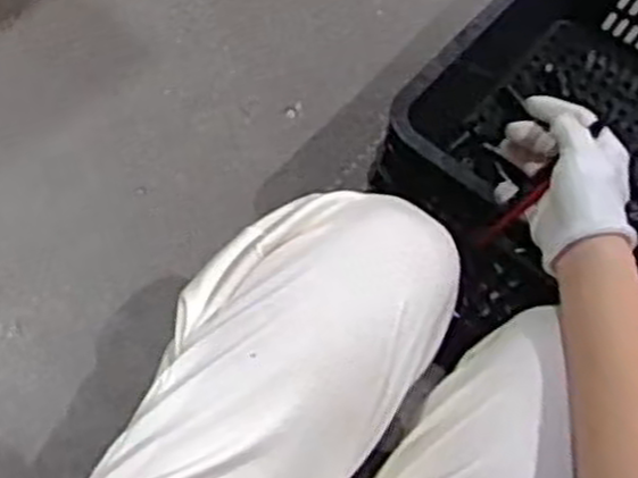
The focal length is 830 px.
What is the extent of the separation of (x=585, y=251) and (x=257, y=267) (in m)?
0.216

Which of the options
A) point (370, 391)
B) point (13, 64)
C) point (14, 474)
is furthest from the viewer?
point (13, 64)

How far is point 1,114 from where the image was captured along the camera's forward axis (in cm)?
103.3

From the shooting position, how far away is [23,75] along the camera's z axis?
105.7cm

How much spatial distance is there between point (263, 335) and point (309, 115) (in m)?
0.609

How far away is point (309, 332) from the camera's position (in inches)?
22.45

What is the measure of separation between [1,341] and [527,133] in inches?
23.96

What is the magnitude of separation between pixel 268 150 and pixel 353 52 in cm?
21.2

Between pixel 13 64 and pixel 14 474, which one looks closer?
pixel 14 474

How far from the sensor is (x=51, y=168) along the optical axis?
1016 millimetres

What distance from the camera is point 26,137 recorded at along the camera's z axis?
3.362 feet

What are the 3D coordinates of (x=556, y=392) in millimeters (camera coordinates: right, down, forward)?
(143, 95, 581)

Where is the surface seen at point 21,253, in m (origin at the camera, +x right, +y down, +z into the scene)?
(-0.363, 0.020, 0.963)

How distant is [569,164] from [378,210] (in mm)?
131

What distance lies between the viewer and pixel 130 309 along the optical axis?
968 mm

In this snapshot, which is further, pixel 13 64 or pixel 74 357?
pixel 13 64

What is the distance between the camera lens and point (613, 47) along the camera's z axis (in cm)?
130.2

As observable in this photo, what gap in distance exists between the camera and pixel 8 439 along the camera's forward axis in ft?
2.883

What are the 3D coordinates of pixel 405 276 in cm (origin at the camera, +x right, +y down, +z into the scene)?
(5.3, 2.4, 58.7)

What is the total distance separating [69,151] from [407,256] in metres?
0.592

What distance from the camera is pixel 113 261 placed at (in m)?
0.982

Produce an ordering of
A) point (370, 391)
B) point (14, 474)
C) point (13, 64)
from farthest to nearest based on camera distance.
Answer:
point (13, 64)
point (14, 474)
point (370, 391)
